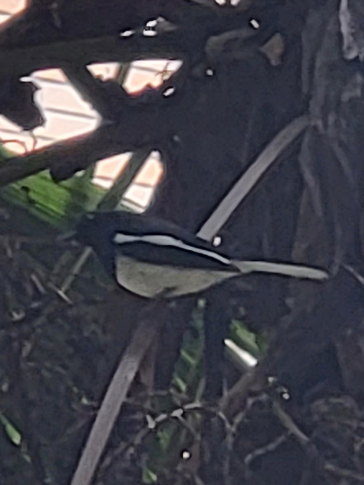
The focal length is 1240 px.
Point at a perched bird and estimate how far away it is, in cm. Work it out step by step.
Pixel: (167, 256)
Edges: (74, 235), (326, 277)
Apparent span = sqrt((326 - 74)^2 + (277 - 235)^2) = 255 px
Real span: about 18.0 cm
Distance from the camera = focal length * real span / apparent span = 1240 * 18.0 / 255 = 87.5 cm
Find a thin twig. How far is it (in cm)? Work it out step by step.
Pixel: (251, 177)
Edges: (201, 237), (305, 114)
Apparent span = sqrt((305 - 201)^2 + (237 - 114)^2) = 161 px
Real span: about 11.5 cm
Distance from the camera = focal length * real span / apparent span = 1240 * 11.5 / 161 = 88.6 cm
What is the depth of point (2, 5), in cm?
88.9
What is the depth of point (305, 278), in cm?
89.1
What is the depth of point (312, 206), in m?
0.898
